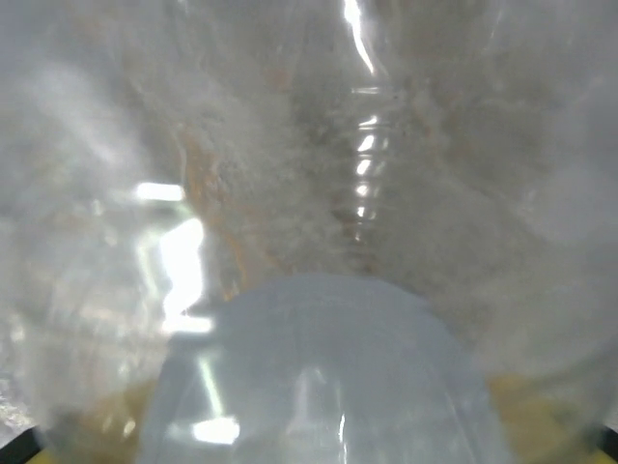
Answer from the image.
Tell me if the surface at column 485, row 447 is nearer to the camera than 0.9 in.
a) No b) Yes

a)

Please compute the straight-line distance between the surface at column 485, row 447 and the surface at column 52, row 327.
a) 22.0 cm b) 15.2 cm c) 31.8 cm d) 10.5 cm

b)

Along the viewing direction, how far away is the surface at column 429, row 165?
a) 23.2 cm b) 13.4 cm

b)

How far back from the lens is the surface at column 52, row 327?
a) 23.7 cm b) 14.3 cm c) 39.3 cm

b)

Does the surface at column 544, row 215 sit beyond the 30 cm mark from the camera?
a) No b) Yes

a)

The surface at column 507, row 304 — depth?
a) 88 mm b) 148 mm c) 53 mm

b)

